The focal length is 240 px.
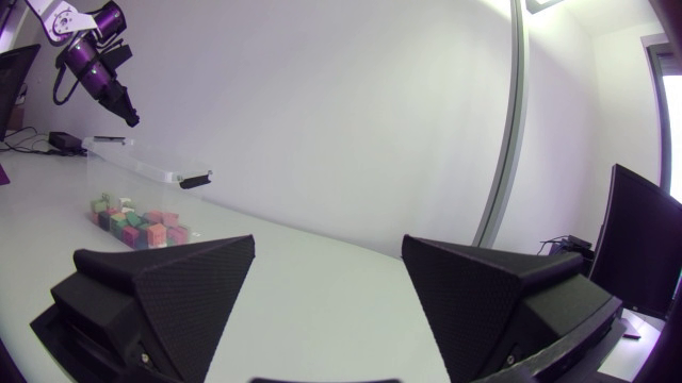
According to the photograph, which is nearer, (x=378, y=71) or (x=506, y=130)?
(x=506, y=130)

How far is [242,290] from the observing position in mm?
373

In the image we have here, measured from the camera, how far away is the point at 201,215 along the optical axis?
634 mm

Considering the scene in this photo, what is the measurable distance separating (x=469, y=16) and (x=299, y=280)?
1184mm

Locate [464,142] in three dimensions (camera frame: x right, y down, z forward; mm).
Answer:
(506, -142, 820)

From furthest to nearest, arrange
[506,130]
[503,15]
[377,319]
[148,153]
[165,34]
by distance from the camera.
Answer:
1. [503,15]
2. [165,34]
3. [506,130]
4. [148,153]
5. [377,319]

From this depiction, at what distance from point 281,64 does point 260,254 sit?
60.6 centimetres

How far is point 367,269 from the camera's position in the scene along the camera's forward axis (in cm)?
62.2

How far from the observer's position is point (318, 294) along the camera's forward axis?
17.29 inches

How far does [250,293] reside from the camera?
0.374 metres

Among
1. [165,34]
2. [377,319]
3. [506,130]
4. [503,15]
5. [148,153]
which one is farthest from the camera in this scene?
[503,15]

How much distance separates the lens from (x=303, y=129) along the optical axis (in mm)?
777

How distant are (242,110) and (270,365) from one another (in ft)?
2.415

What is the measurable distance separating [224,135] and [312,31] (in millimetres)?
477

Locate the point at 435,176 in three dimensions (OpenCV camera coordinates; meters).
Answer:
(0.378, -0.012, 0.826)

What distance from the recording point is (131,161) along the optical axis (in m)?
0.294

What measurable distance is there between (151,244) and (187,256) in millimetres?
399

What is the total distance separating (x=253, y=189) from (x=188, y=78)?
490 mm

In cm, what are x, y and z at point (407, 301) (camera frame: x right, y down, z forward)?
(17.5, 28.1, 48.7)

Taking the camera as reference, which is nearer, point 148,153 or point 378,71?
point 148,153

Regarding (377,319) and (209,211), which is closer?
(377,319)

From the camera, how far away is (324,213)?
814mm

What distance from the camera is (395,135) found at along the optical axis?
800 millimetres
